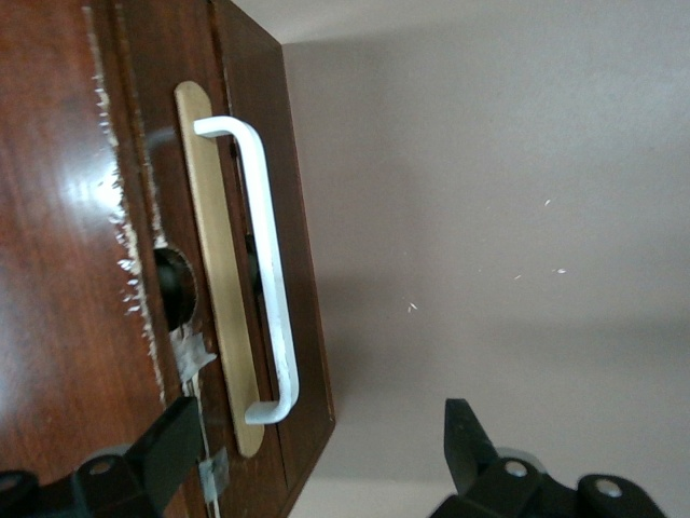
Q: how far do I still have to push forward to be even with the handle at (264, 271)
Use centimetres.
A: 6.6 cm
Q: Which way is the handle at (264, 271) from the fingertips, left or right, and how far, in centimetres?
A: Left: 3.5 cm
